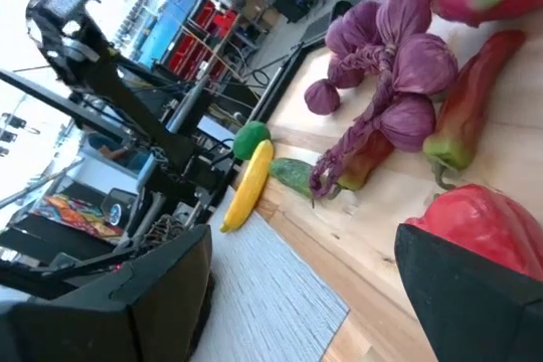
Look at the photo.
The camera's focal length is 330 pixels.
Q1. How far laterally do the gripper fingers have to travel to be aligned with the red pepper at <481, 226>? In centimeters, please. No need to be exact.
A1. 8 cm to the right.

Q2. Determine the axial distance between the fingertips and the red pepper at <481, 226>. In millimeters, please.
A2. 26 mm.

